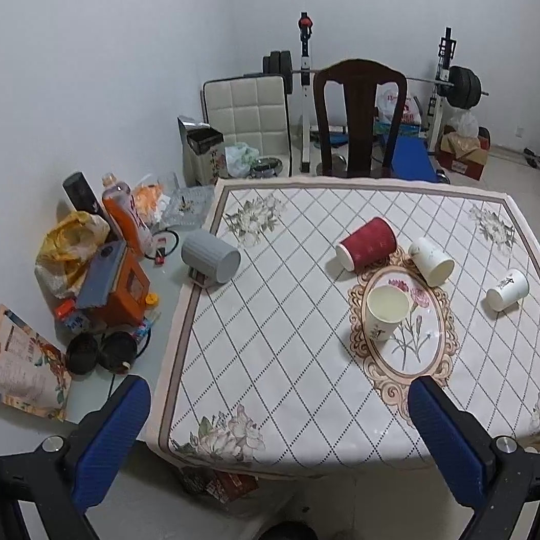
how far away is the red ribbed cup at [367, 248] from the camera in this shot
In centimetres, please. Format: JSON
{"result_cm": 59.5}
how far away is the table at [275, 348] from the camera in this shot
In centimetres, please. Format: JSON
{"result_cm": 55.1}
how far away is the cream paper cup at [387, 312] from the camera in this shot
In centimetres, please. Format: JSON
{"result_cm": 47.9}
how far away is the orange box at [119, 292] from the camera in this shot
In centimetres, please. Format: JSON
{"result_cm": 52.2}
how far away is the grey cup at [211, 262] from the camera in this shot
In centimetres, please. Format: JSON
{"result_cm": 59.3}
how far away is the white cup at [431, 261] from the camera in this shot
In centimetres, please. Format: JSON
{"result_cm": 56.3}
